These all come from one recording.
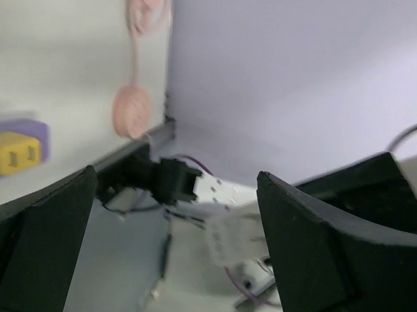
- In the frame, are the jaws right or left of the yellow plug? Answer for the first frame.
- right
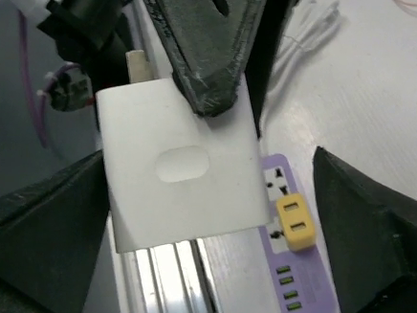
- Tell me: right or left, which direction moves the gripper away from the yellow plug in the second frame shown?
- left
